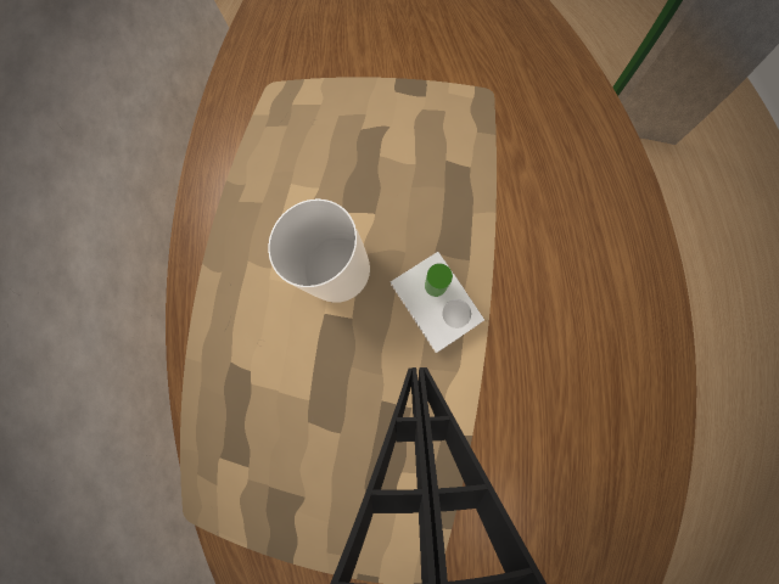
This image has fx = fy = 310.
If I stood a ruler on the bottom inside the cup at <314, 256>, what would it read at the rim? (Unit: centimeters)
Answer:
9.3cm
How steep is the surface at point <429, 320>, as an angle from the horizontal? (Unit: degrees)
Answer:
0 degrees
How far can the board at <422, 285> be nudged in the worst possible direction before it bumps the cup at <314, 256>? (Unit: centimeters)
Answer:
2.5cm
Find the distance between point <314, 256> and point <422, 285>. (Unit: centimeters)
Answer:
12.6cm
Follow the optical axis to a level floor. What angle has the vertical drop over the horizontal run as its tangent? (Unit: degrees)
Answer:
79 degrees
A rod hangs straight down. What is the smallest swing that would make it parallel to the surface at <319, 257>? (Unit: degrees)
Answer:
89 degrees
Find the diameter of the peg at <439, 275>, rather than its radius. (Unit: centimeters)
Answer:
2.3cm
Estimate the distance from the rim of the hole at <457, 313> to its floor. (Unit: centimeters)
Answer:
0.9cm
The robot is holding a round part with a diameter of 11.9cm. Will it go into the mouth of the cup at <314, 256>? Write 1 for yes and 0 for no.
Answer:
0
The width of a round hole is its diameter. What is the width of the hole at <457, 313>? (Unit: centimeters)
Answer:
3.0cm
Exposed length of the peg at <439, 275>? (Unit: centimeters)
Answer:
4.5cm
